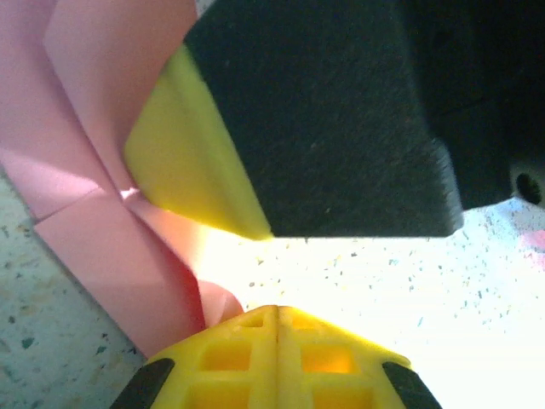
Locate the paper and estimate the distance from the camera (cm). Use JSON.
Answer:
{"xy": [102, 230], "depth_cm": 7.9}

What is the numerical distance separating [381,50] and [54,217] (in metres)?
0.075

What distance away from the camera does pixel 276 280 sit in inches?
4.04

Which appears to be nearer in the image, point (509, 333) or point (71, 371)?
point (71, 371)

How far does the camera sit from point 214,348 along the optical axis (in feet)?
0.231

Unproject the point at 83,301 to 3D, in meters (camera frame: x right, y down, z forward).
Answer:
(-0.043, 0.022, 0.075)

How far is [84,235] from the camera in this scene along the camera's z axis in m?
0.077

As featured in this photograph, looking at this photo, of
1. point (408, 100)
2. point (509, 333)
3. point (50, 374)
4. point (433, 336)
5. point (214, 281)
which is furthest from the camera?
point (509, 333)

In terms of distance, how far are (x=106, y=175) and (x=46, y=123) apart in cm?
1.7

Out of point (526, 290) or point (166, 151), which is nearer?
point (166, 151)

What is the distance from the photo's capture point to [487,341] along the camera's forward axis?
160 millimetres

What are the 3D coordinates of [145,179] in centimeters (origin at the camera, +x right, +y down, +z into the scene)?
(-2.9, -0.6, 7.6)

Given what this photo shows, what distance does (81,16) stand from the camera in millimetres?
83

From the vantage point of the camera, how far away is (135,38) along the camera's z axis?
9.0 cm

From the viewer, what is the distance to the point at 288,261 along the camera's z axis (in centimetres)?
10.6

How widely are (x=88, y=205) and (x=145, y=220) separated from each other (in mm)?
13

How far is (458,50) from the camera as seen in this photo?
0.052 metres

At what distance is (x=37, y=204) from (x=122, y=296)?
0.092 ft
